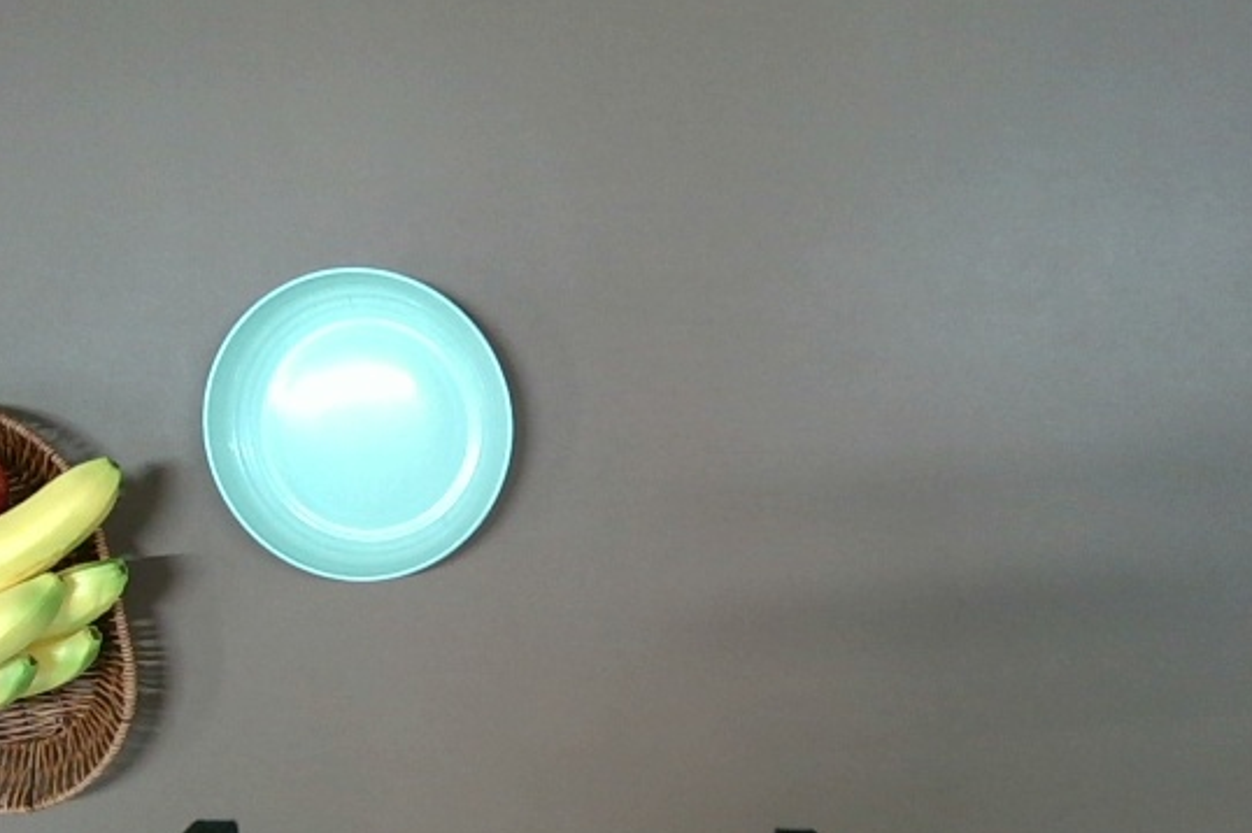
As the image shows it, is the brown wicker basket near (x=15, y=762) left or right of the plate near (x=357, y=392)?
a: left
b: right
a
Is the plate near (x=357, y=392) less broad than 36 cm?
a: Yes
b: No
a
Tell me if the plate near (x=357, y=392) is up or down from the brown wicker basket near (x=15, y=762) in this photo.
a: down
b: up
b
